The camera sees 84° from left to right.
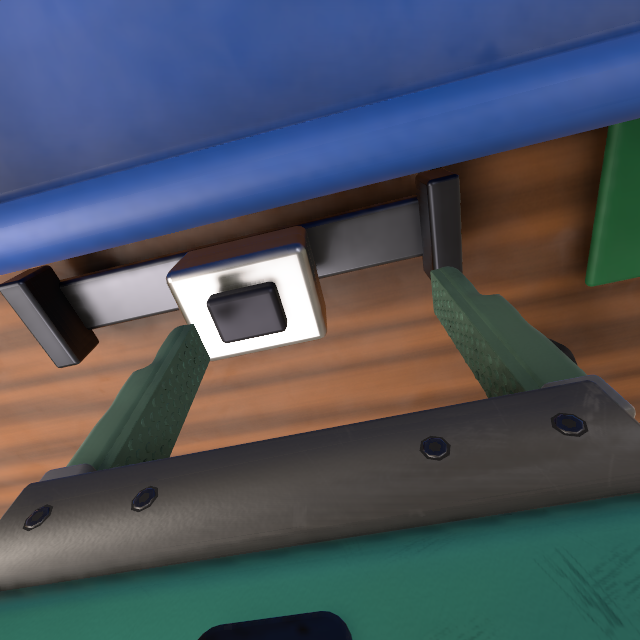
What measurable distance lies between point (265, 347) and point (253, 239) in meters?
0.058

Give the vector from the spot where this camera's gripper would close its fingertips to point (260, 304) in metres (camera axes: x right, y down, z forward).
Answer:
(-0.026, -0.006, 0.017)

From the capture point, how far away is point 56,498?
0.218 feet

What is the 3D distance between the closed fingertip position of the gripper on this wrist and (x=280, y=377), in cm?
17.3

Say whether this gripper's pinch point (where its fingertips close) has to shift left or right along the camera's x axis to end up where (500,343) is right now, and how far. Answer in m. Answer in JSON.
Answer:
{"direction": "right", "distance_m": 0.051}

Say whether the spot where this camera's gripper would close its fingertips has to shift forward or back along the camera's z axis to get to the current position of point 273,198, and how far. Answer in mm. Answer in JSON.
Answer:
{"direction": "back", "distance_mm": 75}

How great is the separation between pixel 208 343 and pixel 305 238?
76mm

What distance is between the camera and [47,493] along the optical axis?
68mm

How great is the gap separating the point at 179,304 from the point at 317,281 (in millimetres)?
72

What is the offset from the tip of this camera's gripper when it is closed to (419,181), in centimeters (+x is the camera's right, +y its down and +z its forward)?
(6.1, -8.0, 5.3)

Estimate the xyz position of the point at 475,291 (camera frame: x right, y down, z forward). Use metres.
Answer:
(0.053, -0.010, 0.121)

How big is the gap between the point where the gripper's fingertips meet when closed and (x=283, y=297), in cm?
3.1

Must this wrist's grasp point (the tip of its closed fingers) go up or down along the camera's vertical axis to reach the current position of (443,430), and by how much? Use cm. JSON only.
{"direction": "down", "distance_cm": 2.0}

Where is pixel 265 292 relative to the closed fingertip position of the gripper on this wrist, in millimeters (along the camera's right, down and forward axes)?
(-23, -12, 15)

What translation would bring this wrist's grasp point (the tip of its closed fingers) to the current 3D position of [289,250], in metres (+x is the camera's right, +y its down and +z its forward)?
(-0.012, -0.031, 0.013)

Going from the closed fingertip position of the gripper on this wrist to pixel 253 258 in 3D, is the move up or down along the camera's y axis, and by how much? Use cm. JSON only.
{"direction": "up", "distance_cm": 2.8}

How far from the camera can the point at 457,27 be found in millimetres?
184

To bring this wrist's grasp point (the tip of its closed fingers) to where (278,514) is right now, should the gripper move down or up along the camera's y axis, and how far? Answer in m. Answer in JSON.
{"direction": "down", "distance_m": 0.031}

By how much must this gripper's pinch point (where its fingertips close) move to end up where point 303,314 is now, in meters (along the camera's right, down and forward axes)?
(-0.006, -0.002, 0.030)

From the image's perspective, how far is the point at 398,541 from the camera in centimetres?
4.6
